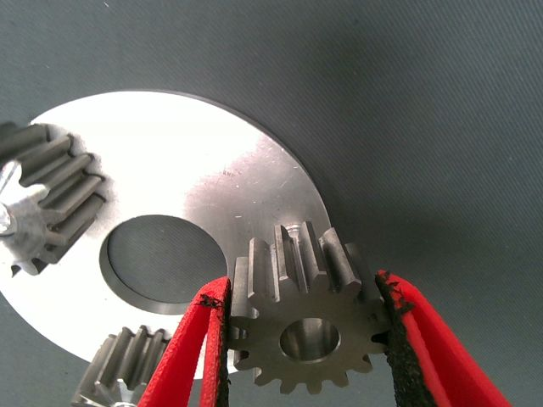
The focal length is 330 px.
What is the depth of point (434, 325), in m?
0.069
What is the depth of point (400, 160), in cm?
12.3
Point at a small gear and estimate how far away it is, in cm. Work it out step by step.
Location: (308, 309)
Opposite edges: (232, 307), (383, 307)
Span in the image = 383 - 232 = 151 px
Actual span ≈ 3.7 cm
Distance = focal length × actual span / span in the image = 330 × 3.7 / 151 = 8.1 cm
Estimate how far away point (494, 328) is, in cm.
16.0
